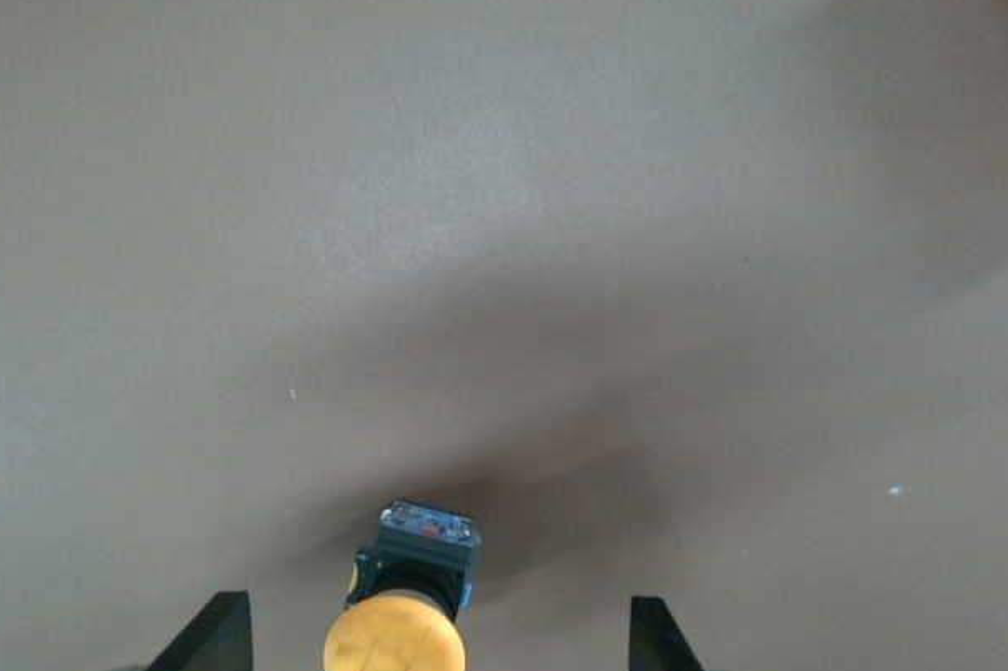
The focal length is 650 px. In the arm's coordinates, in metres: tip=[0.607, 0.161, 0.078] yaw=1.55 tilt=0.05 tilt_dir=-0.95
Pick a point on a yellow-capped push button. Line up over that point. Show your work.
Yellow-capped push button: at (400, 651)
Going straight down, the gripper lands at: (464, 519)
Error right in the picture ≈ -0.013 m
Error up in the picture ≈ -0.015 m
Picture right, in the arm's axes = (cos(yaw), sin(yaw)) = (cos(1.55), sin(1.55)) = (0.021, 1.000)
Picture up, in the arm's axes = (-sin(yaw), cos(yaw)) = (-1.000, 0.021)
Move = error right × picture right + error up × picture up = -0.013 × (0.021, 1.000) + (-0.015) × (-1.000, 0.021) = (0.015, -0.013) m
Goal = tip + move = (0.607, 0.161) + (0.015, -0.013) = (0.622, 0.148) m
Distance to move = √(0.015² + (-0.013)²) = 0.01985 m
Already lined up (within 0.02 m)? 0.01985 < 0.02, so yes
